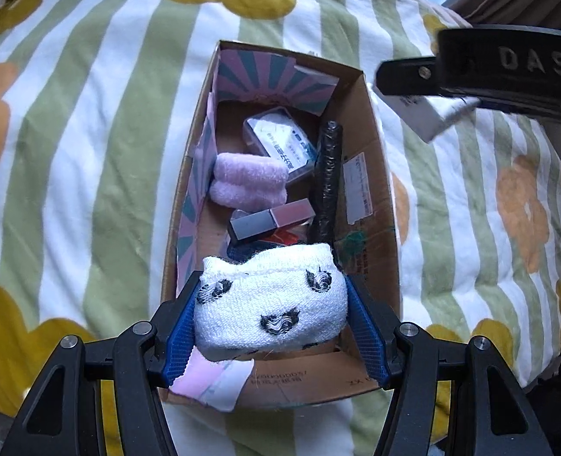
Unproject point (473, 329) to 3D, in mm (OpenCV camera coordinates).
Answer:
(283, 150, 294)

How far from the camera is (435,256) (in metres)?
0.329

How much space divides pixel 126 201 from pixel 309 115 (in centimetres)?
25.6

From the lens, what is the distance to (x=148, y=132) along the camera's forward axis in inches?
10.61

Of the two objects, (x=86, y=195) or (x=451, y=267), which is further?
(x=451, y=267)

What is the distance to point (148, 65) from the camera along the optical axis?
30.2 centimetres

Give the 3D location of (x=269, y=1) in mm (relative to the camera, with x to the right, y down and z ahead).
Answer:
(-18, -408, 354)

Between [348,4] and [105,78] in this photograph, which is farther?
[348,4]

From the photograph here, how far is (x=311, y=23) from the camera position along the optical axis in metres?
0.362

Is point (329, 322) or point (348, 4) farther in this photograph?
point (348, 4)

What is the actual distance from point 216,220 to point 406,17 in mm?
607

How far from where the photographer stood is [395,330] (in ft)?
0.265

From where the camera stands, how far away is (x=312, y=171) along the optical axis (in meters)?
0.304

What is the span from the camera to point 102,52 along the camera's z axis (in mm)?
276

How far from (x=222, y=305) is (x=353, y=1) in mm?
611

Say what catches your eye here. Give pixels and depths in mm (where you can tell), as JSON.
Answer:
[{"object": "open cardboard box", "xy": [367, 187], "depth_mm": 248}, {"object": "black tube", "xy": [328, 175], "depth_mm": 276}, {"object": "clear plastic case", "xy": [279, 142]}, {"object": "pink rolled cloth", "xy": [248, 181], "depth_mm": 269}, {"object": "grey-and-pink lipstick", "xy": [272, 218], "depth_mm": 249}]

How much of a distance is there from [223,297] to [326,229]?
0.610 ft

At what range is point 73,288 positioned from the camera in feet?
0.716
